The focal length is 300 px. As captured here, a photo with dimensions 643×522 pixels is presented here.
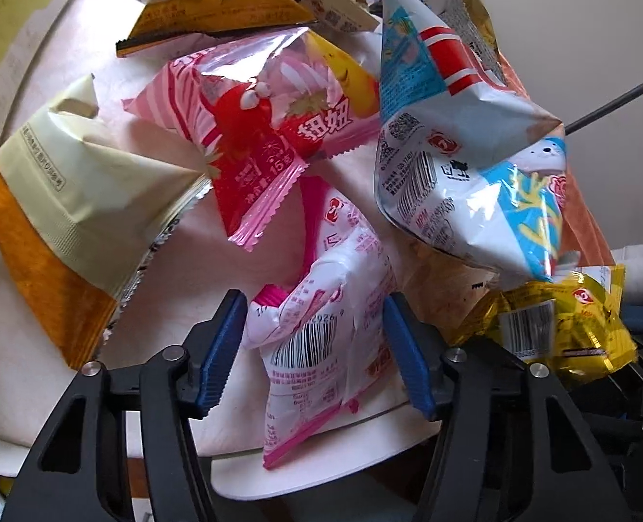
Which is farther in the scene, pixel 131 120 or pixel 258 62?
pixel 131 120

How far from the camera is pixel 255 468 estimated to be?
105 millimetres

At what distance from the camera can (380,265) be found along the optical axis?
116 millimetres

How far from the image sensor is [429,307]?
15.8cm

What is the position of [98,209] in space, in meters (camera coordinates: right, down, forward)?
(-0.081, -0.016, 0.084)

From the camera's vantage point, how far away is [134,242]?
101mm

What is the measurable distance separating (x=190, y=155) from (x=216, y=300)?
0.244ft

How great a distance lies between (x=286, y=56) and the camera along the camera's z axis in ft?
0.303

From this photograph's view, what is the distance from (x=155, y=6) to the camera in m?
0.095

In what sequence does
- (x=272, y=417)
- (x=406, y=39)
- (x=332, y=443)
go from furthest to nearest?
(x=332, y=443) → (x=272, y=417) → (x=406, y=39)

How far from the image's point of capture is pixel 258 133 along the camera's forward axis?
99mm

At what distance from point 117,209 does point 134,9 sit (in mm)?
198

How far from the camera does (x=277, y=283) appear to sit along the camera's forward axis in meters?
0.136

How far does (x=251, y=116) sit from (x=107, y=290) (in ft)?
0.292

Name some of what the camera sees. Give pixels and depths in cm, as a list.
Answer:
- pink strawberry packet (264, 130): 10.0 cm

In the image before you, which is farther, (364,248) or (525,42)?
(525,42)

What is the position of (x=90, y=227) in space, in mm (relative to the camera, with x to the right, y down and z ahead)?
(-85, -9, 84)

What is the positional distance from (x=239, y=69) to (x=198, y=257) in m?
0.081
